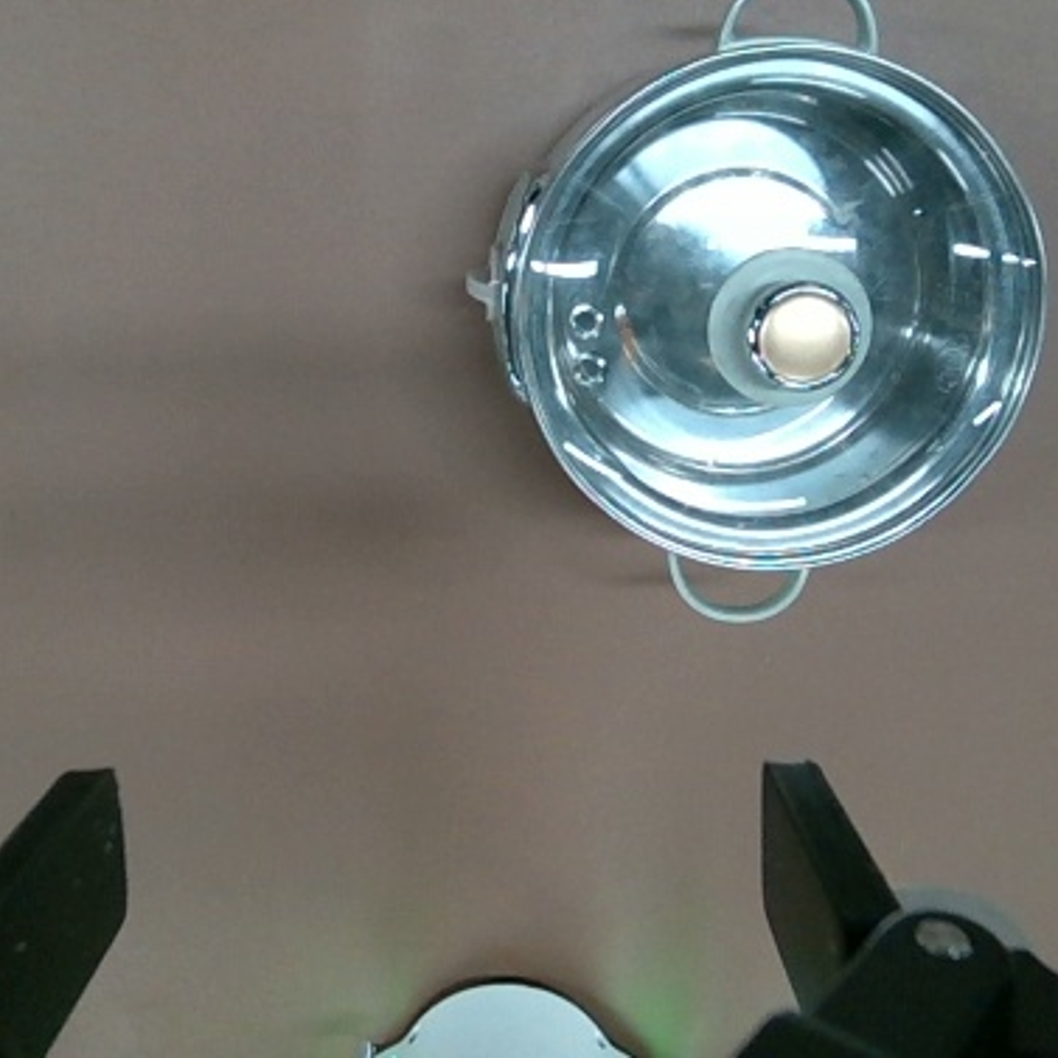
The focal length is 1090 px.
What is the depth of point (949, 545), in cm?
65.1
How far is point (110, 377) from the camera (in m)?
0.640
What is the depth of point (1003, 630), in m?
0.661
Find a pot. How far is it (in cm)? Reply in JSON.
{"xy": [761, 293], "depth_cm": 45.5}
